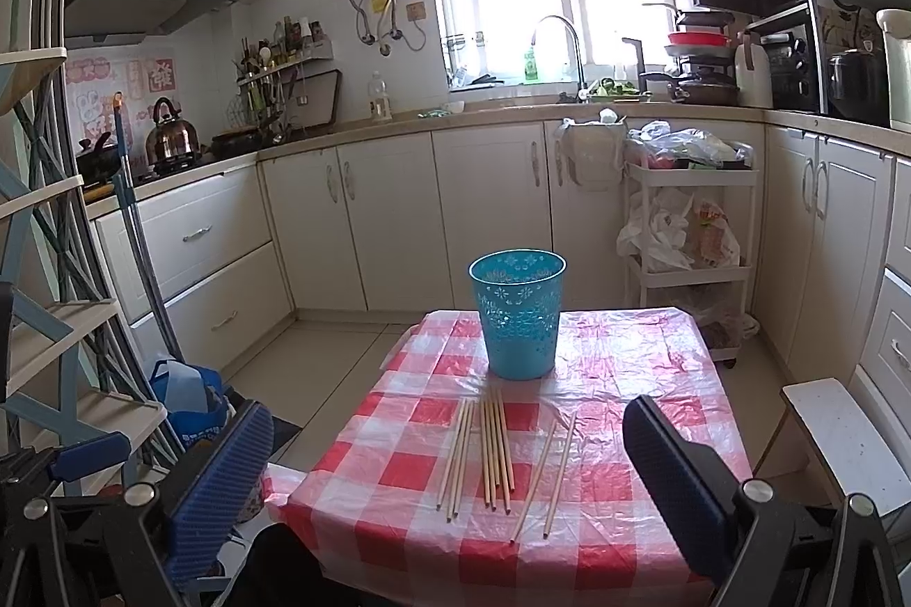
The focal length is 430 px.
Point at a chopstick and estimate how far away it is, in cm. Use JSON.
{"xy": [550, 517], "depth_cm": 36.7}
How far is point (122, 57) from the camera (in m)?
1.271
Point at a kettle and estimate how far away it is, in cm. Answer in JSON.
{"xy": [171, 143], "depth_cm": 138.4}
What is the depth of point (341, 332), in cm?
172.4
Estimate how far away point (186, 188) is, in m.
1.220
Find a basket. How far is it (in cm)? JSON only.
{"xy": [519, 285], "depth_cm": 53.2}
